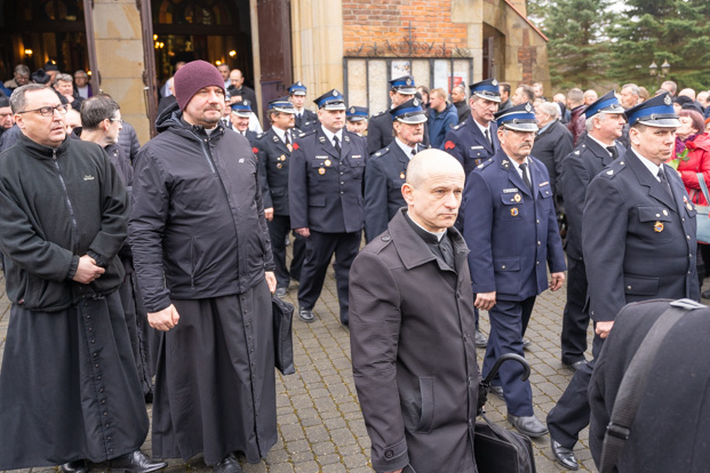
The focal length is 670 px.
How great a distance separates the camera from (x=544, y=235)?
456cm

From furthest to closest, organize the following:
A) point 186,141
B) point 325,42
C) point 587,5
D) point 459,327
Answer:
point 587,5, point 325,42, point 186,141, point 459,327

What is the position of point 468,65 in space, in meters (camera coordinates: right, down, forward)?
(2.02, -3.05, 11.80)

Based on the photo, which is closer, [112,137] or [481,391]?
[481,391]

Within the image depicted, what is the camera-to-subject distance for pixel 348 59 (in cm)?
1110

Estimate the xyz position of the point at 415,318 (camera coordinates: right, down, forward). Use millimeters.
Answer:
(224, 300, 2475)

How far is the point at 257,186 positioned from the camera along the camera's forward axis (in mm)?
4083

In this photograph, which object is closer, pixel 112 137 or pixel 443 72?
pixel 112 137

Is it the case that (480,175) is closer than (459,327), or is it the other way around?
(459,327)

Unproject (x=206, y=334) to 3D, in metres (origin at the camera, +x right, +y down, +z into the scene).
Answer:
(-0.82, 0.54, 3.83)

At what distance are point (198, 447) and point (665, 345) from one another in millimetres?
3160

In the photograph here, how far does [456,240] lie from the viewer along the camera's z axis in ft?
8.88

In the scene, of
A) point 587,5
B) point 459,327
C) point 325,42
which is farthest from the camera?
point 587,5

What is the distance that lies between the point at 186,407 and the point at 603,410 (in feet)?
8.89

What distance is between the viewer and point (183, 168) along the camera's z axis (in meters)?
3.64

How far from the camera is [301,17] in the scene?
1143 cm

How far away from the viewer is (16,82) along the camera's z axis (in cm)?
1233

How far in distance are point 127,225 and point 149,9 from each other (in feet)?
25.9

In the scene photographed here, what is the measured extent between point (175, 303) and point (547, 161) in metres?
4.96

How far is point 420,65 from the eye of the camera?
11.5 metres

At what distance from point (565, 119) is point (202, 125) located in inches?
411

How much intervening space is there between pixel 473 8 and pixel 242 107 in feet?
19.5

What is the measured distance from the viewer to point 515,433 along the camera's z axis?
264 centimetres
